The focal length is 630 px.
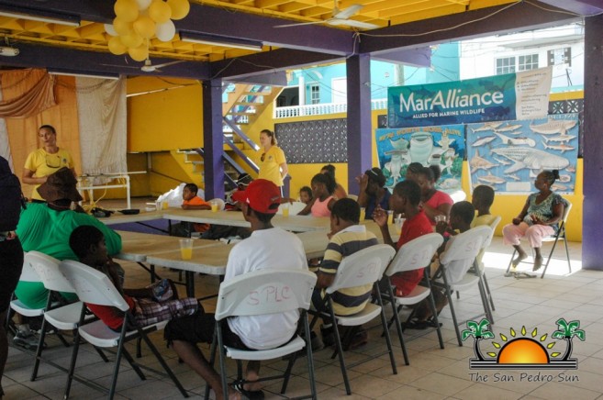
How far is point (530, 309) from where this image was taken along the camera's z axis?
5.29m

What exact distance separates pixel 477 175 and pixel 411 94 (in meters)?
1.54

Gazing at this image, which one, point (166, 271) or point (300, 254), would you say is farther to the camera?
point (166, 271)

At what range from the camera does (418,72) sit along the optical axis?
17531 mm

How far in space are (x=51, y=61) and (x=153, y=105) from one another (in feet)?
14.3

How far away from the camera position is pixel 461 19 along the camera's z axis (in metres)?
7.89

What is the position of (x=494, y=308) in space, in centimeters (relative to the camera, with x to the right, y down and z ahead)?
(162, 92, 532)

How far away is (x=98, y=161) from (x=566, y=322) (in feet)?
31.3

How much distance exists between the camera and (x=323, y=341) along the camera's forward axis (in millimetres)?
4441

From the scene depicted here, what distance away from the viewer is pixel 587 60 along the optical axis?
276 inches

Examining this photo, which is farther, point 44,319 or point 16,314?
point 16,314

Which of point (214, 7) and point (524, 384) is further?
point (214, 7)

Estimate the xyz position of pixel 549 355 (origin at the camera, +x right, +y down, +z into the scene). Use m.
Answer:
(1.61, 1.01, 4.10)

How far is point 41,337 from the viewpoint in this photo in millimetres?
3895

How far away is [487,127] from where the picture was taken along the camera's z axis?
8430 mm

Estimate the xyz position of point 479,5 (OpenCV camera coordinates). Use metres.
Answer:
(2.17, -2.36, 7.68)

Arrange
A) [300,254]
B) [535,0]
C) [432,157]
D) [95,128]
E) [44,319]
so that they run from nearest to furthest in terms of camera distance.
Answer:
[300,254], [44,319], [535,0], [432,157], [95,128]

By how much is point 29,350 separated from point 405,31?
20.4 ft

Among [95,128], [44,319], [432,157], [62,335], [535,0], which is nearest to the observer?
[44,319]

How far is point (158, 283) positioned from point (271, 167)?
5235 millimetres

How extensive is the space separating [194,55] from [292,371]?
8.01 m

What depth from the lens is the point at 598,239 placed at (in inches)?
277

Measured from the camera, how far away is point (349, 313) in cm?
366
